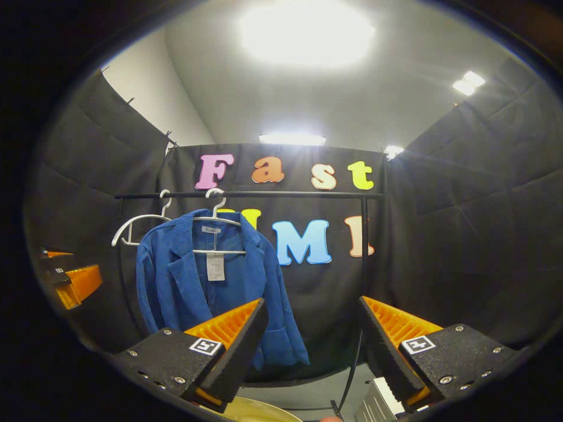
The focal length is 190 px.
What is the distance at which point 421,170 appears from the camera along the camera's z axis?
2.568 ft

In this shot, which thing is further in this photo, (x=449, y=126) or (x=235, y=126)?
(x=235, y=126)

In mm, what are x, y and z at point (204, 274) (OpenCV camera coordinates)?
(-196, 173, 416)

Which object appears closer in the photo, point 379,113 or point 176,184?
point 176,184

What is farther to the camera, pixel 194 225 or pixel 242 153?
pixel 242 153

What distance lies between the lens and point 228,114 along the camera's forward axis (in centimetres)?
236.9

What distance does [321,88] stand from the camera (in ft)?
5.865

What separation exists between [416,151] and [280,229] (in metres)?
0.948

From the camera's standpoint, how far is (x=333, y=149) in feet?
4.052

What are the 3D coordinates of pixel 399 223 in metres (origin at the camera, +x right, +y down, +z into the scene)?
(0.670, 0.081, 0.918)

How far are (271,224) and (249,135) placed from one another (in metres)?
2.456

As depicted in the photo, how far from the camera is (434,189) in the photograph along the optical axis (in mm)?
681

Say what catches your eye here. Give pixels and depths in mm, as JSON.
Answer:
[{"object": "paper tag", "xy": [214, 266], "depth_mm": 430}, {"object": "jacket", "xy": [212, 293], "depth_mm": 416}]

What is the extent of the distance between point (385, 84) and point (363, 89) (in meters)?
0.296

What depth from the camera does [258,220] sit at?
1068 millimetres

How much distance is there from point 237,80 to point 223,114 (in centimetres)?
75.6

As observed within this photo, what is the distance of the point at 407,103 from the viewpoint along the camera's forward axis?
1.648 m

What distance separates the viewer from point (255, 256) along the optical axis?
0.428m
